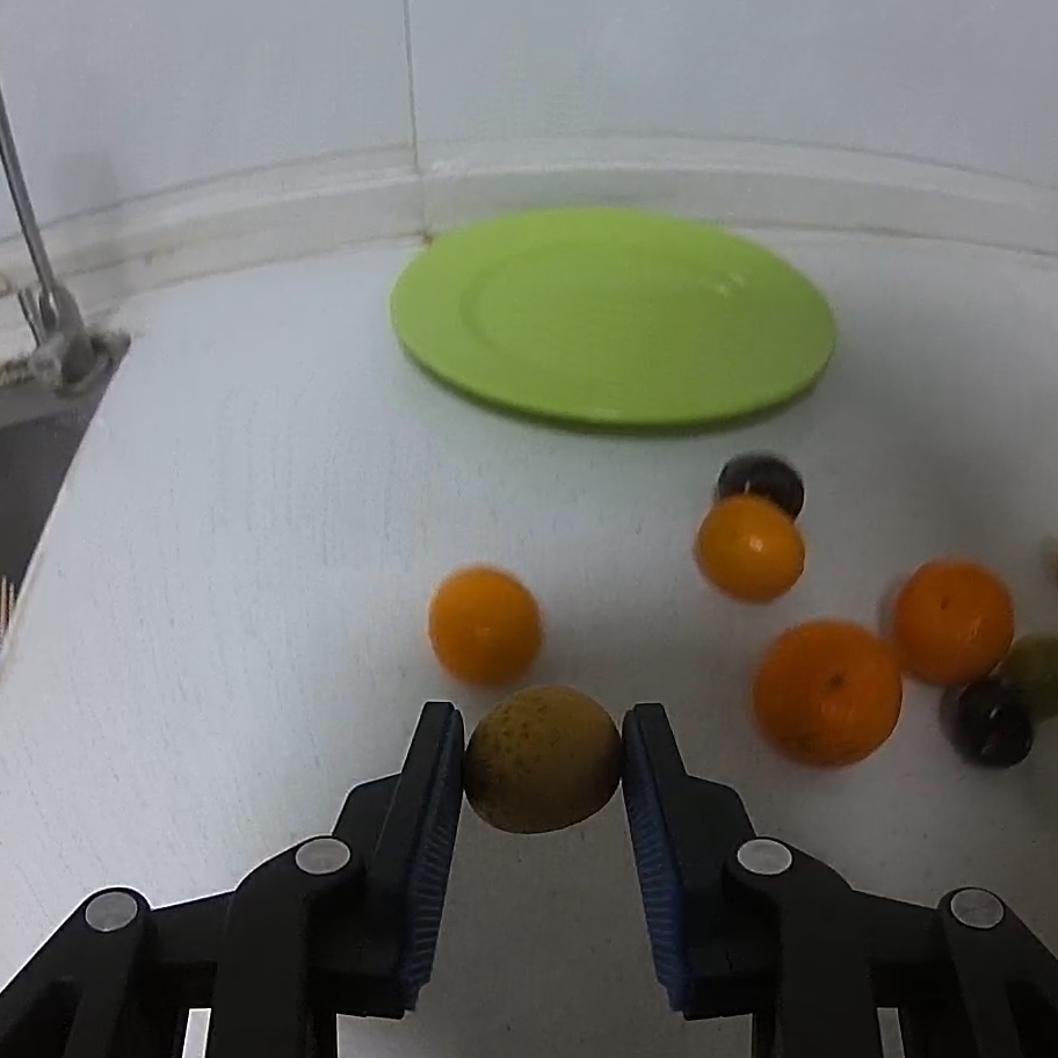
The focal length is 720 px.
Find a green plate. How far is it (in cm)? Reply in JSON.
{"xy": [598, 318], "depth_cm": 34.3}
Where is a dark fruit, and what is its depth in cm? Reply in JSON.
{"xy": [759, 475], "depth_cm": 23.5}
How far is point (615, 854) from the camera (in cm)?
17.1
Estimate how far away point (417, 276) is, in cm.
34.7
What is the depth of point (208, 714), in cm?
19.7
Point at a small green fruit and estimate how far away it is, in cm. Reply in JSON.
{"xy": [1036, 664], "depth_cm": 18.1}
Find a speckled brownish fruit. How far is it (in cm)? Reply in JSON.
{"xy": [546, 752], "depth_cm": 10.9}
